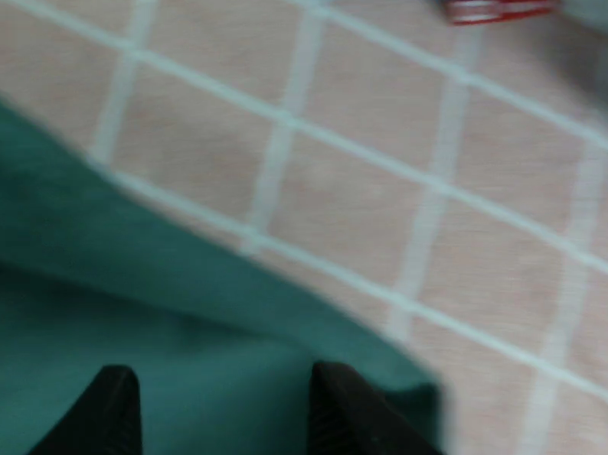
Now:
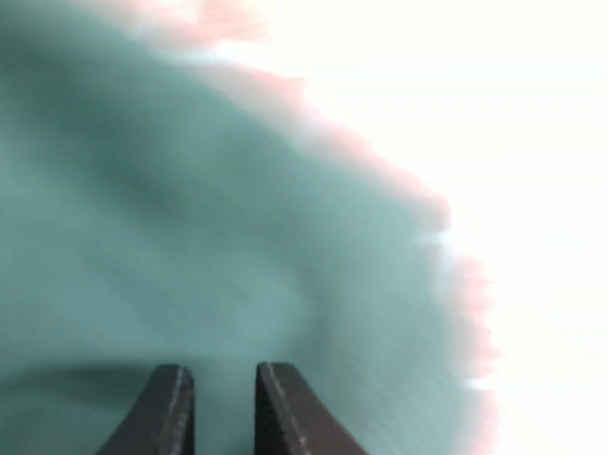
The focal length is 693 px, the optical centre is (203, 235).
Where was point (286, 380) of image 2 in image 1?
on the gripper
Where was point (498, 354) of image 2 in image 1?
out of view
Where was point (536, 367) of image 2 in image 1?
out of view
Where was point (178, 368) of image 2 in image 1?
on the gripper
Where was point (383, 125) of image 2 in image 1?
out of view
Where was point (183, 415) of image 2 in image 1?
on the gripper
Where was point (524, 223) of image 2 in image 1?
out of view
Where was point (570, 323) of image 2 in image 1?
out of view
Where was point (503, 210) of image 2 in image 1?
out of view
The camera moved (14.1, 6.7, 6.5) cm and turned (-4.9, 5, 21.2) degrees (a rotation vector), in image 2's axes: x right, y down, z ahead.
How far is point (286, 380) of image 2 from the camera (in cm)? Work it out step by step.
Match in image 1: it moves with the camera, so can't triangulate
Depth ≈ 10.7 cm
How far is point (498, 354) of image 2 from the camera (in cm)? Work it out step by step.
Match in image 1: out of view, so can't triangulate
Depth ≈ 19.1 cm
